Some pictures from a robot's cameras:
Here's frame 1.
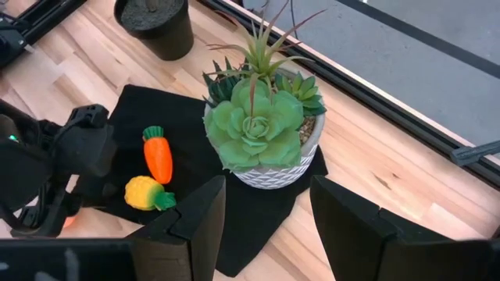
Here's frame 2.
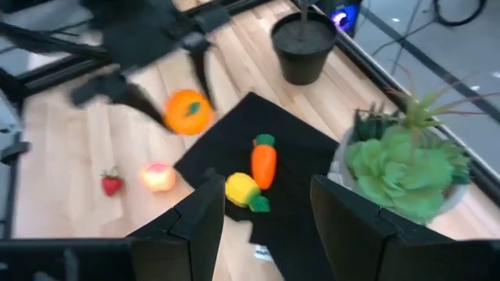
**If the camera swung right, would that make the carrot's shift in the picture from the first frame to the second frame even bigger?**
no

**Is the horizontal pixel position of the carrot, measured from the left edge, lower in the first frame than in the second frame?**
yes

